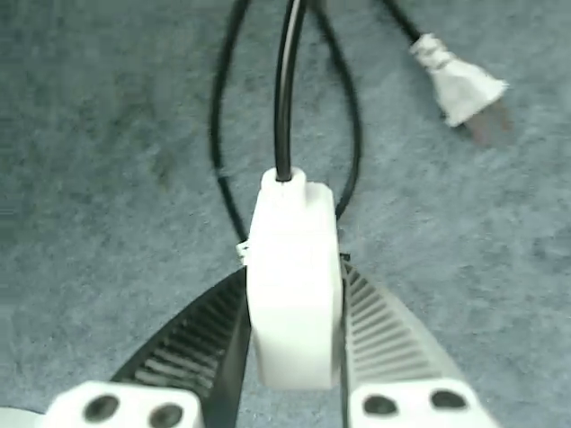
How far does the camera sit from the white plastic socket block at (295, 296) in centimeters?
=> Roughly 10.1 cm.
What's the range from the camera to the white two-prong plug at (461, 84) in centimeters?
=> It's 16.2 cm away.
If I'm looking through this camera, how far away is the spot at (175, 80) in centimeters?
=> 19.3 cm, roughly.
